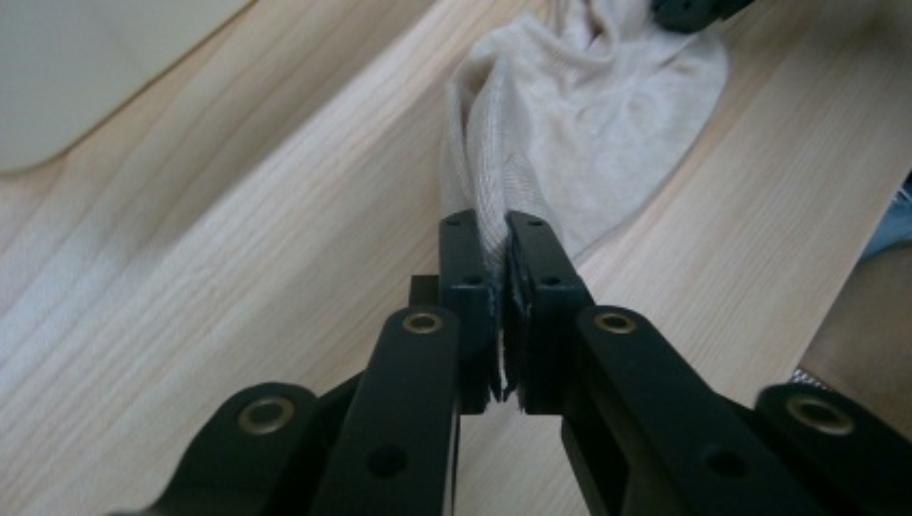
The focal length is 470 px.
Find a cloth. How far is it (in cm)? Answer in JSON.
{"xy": [583, 91], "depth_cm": 18.0}
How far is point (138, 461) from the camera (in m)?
0.134
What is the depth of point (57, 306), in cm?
13.5
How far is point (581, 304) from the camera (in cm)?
7.7
